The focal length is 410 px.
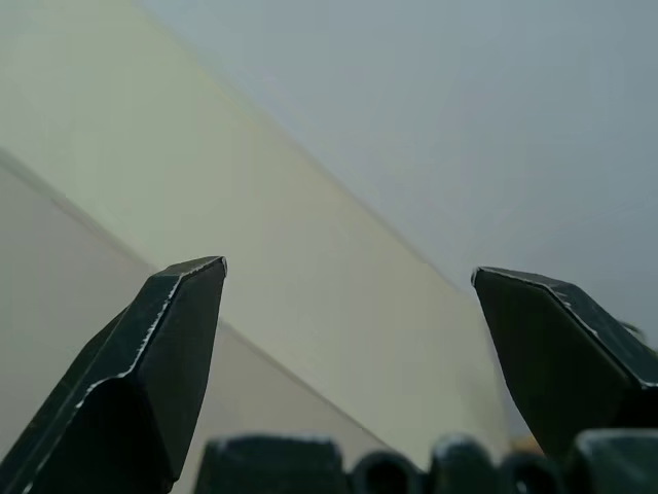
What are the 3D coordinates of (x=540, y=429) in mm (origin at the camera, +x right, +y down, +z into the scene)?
(39, 33, 73)

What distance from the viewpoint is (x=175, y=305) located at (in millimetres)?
68

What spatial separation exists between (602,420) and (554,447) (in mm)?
12

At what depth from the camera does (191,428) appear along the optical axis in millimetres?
74

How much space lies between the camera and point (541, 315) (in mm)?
73

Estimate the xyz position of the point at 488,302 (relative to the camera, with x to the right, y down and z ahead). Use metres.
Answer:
(0.038, 0.013, 0.094)

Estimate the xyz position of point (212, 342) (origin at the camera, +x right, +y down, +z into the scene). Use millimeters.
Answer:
(-25, 21, 89)

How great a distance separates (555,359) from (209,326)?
67mm

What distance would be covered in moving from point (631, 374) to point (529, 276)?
0.030 meters

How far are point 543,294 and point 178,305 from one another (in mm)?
65

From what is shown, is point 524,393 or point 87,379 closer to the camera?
point 87,379

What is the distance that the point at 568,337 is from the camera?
6.6 cm

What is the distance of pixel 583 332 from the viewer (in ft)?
0.208

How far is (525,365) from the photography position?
7.8 centimetres

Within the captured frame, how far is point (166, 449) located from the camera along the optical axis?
63 millimetres

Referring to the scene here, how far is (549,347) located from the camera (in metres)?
0.071

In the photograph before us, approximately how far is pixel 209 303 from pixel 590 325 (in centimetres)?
7.2

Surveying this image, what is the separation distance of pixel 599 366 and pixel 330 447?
4.2 centimetres

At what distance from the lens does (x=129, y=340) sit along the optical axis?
6.0 centimetres
